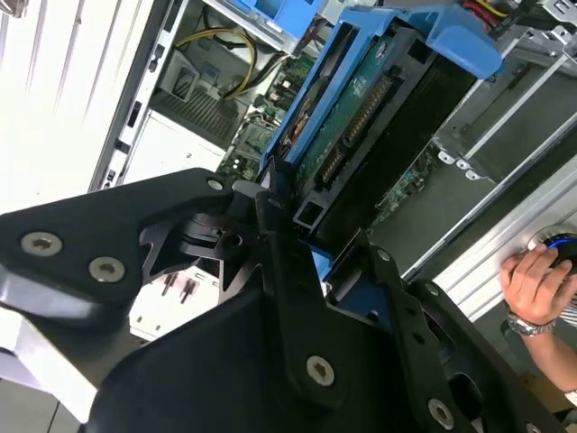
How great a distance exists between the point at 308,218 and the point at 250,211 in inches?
0.98

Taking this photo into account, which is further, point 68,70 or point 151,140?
point 68,70

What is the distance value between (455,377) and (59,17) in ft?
1.780

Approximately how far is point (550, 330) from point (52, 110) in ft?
2.895

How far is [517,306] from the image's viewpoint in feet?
1.922

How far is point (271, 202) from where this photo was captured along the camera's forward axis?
0.120 m

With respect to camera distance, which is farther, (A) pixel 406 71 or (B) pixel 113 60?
(B) pixel 113 60

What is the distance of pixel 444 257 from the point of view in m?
0.373

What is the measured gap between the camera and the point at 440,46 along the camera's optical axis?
10.0cm

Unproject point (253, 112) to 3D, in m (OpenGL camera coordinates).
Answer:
(-0.043, 0.131, -0.460)

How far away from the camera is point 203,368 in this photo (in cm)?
6.4

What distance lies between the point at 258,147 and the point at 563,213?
0.467 metres

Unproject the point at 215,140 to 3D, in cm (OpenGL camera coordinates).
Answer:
(-7.0, 7.1, -34.7)

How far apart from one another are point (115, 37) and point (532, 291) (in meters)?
0.685

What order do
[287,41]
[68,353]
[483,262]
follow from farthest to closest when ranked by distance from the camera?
[483,262]
[287,41]
[68,353]

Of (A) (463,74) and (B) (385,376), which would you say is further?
(A) (463,74)

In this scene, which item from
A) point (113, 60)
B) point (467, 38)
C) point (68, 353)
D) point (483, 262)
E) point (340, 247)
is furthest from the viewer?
point (483, 262)

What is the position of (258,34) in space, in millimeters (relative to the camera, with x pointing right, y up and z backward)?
(-23, 140, -278)

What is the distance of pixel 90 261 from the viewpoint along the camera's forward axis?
6.9 centimetres

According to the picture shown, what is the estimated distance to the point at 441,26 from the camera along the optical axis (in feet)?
0.323

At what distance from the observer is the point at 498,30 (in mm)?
268

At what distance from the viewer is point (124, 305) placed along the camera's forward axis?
6.7 cm

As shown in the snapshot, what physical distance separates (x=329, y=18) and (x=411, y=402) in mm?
277
